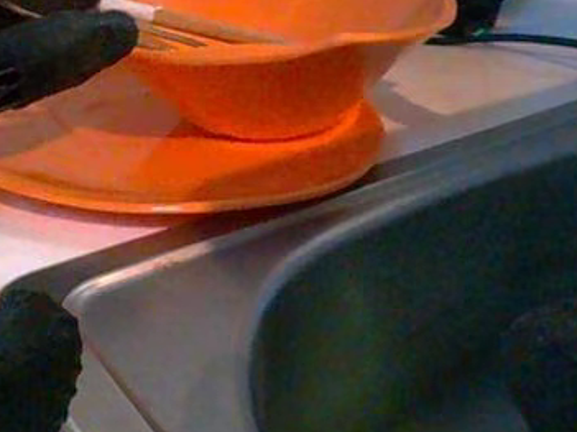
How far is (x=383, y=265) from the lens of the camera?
298 mm

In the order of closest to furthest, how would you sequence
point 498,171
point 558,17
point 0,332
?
point 0,332 < point 498,171 < point 558,17

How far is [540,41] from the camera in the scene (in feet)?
1.696

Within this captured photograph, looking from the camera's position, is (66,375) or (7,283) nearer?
(66,375)

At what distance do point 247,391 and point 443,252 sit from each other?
0.537 feet

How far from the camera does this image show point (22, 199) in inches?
11.31

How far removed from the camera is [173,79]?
0.958ft

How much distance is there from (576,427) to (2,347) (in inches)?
2.83

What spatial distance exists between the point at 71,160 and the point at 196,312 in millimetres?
132

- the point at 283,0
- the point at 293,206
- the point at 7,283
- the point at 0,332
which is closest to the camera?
the point at 0,332

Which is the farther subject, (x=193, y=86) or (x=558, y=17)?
(x=558, y=17)

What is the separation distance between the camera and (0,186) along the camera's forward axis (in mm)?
277

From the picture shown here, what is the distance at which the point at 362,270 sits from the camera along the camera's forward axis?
28.8 cm

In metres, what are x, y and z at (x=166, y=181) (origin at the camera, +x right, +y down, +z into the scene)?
(-0.055, -0.015, 0.296)

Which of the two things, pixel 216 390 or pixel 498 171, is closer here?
pixel 216 390

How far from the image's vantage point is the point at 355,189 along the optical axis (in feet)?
0.998

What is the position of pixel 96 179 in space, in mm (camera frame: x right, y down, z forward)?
(-86, -15, 294)

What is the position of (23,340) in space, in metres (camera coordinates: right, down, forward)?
(-0.034, 0.016, 0.082)

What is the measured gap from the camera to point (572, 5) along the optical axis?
0.527 metres

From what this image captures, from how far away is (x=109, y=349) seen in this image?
0.659 feet

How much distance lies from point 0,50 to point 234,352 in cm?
13.7

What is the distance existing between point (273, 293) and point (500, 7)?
421mm

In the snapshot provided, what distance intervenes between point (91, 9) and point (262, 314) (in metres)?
0.197
